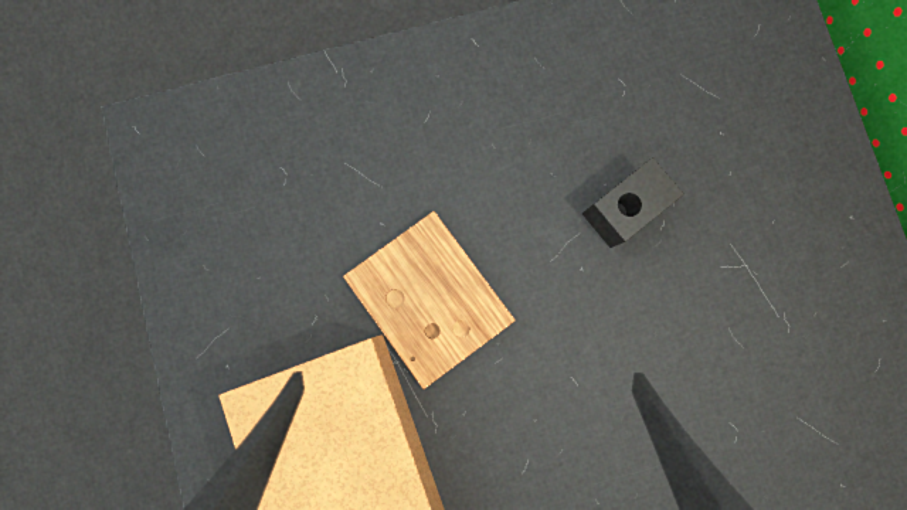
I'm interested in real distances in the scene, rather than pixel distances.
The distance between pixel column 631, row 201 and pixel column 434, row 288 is 20.2 cm.
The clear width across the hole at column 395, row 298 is 1.8 cm.
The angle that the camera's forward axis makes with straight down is 7°.
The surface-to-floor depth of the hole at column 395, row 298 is 0.4 cm.
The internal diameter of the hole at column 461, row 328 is 1.6 cm.
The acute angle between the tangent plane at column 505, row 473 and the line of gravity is 90°.
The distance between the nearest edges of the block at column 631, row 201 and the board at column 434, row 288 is 11.6 cm.
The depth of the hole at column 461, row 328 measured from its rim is 0.5 cm.
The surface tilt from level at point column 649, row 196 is 0°.
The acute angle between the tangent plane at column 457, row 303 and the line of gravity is 90°.
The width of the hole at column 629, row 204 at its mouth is 2.2 cm.
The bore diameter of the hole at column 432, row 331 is 1.5 cm.
